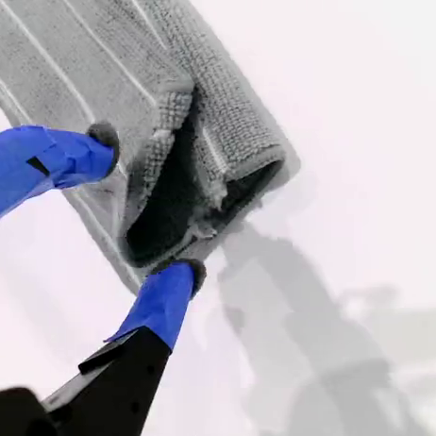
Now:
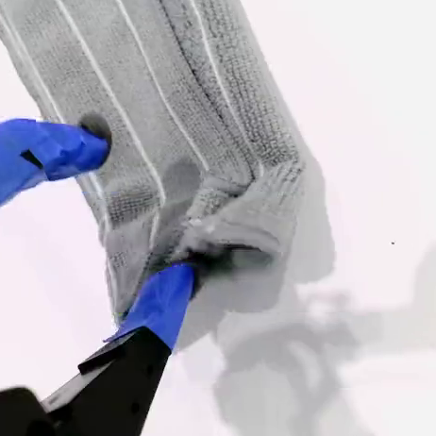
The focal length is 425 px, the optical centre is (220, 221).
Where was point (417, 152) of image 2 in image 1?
out of view
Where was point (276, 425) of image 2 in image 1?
out of view
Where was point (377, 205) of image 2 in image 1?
out of view
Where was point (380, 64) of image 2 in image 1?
out of view
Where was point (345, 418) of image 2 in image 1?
out of view
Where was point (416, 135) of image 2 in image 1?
out of view
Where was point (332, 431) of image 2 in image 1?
out of view
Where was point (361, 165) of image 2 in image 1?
out of view
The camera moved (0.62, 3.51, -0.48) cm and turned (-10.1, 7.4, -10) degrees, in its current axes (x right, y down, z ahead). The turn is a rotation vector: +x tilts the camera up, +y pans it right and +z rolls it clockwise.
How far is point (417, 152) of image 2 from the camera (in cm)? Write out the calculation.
Same point in image 1: out of view, so can't triangulate
Depth by eye ≈ 13.7 cm
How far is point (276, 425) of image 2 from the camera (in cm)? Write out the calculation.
Same point in image 1: out of view, so can't triangulate
Depth by eye ≈ 17.9 cm
